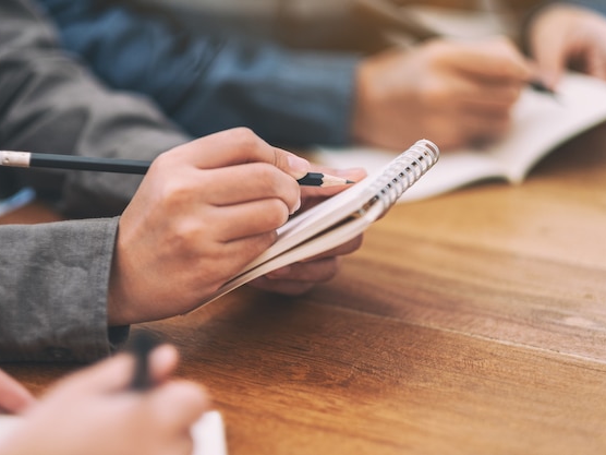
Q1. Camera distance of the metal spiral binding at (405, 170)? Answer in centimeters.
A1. 54.2 centimeters

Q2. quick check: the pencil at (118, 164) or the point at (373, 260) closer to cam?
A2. The pencil at (118, 164)

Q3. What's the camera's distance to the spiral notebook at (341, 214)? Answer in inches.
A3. 20.4 inches

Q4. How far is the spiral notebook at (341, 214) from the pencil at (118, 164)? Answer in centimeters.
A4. 12.0 centimeters

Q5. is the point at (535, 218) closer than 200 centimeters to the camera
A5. Yes

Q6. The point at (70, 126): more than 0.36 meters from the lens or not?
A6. Yes

